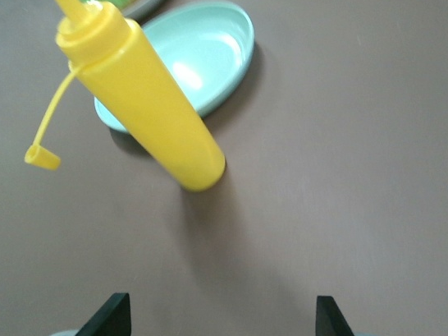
pre-approach gripper alignment for the yellow squeeze bottle ... Left 60 mm and up 126 mm.
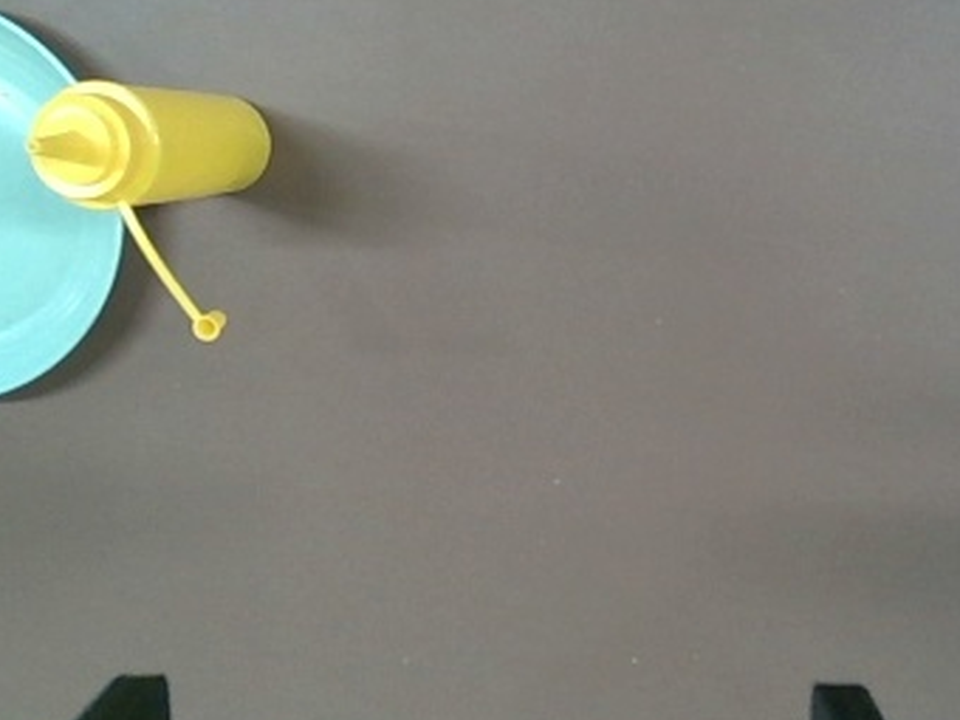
pre-approach gripper alignment for the thin yellow strap ... Left 126 mm and up 26 mm.
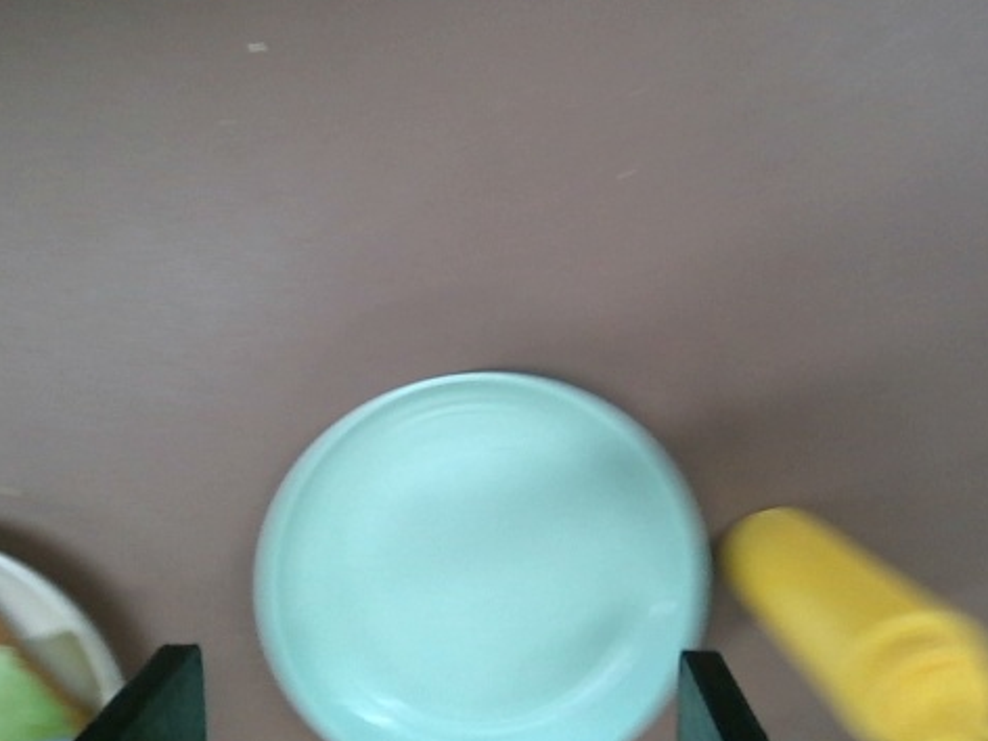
pre-approach gripper alignment for the yellow bottle ... Right 137 mm and down 43 mm.
